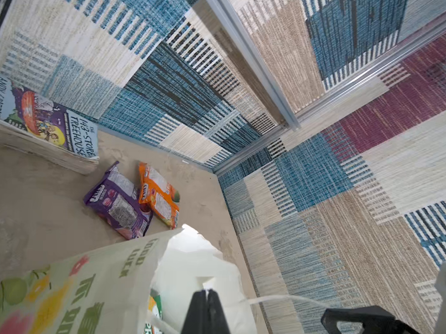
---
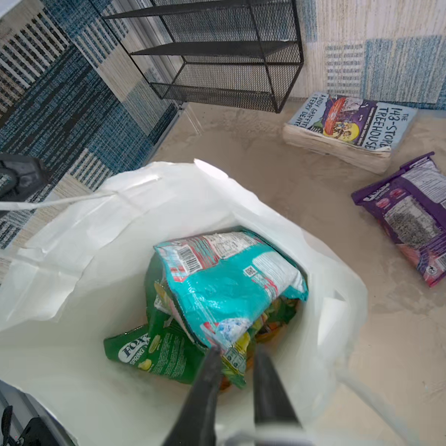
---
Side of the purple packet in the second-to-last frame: left.
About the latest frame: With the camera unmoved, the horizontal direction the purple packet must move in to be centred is left.
